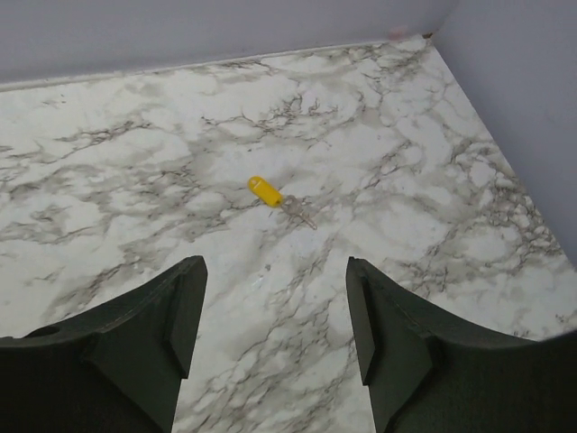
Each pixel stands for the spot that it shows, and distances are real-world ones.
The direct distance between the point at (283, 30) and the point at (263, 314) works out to 0.39 m.
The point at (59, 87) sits 0.40 m from the camera.
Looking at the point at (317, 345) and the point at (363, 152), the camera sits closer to the point at (317, 345).
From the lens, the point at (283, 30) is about 0.50 m away.
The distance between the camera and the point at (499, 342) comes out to 0.06 m.
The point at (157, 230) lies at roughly 0.38 m from the camera.
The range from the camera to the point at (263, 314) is 0.38 m.
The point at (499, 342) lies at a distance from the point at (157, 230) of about 0.37 m.
